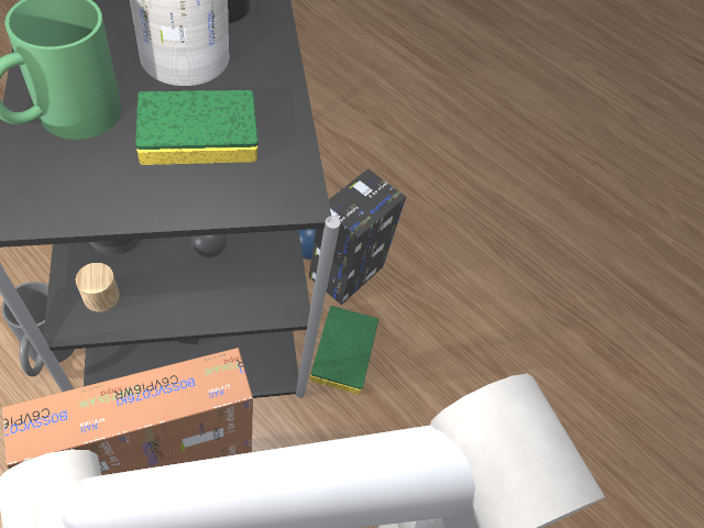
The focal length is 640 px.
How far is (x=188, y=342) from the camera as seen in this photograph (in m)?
0.86

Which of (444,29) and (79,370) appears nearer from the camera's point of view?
(79,370)

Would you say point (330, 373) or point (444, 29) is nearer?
point (330, 373)

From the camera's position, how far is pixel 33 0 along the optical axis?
0.50 m

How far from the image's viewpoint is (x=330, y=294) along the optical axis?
3.106 feet

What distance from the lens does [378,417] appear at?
33.77 inches

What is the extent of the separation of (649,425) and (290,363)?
506 millimetres

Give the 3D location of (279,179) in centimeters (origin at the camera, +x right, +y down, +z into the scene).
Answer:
(-6.4, -7.4, 55.9)

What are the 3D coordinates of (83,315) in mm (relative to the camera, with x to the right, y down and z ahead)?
(-287, 55, 665)

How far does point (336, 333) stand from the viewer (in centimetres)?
88.9

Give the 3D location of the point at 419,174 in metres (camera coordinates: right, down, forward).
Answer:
(0.116, -0.155, 1.110)

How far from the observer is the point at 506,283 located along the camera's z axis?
1008 millimetres

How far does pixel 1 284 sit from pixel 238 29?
13.65 inches

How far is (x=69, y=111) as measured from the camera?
525 mm

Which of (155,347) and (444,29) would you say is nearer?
(155,347)

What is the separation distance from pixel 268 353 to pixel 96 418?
1.166ft

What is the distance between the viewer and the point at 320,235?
0.86 m

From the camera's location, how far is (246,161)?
561 mm

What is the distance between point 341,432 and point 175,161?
0.45m

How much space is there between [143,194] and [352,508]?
0.30m

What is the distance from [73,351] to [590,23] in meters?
1.25
